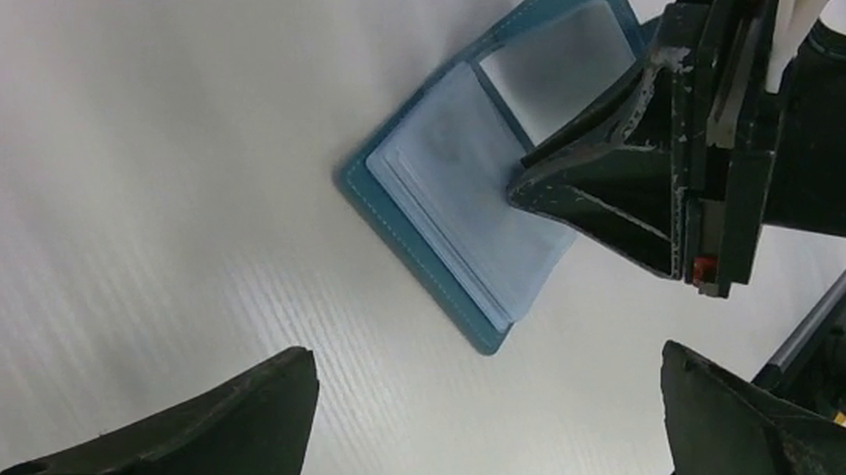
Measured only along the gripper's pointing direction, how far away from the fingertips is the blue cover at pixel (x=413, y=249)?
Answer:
about 0.081 meters
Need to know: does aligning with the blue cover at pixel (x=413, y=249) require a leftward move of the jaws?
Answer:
yes
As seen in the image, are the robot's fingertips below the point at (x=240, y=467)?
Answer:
no
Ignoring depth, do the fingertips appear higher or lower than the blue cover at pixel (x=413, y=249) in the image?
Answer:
lower
